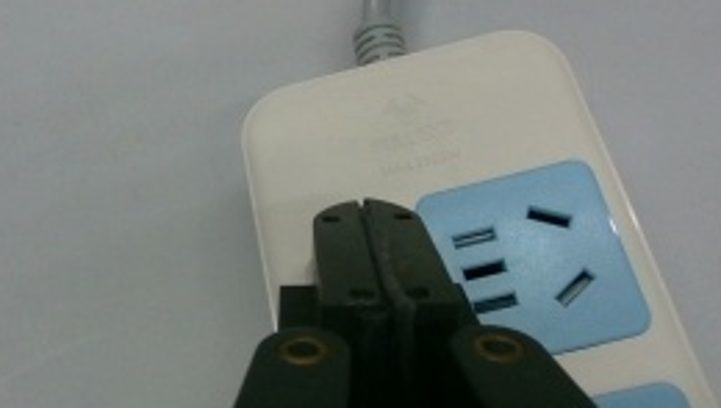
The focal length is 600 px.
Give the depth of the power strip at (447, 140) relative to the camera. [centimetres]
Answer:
That's 12.2cm.
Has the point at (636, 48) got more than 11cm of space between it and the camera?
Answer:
Yes.
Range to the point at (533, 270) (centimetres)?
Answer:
Somewhere near 11.1cm.
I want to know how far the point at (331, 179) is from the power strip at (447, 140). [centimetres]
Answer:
Straight line: 2.4cm.
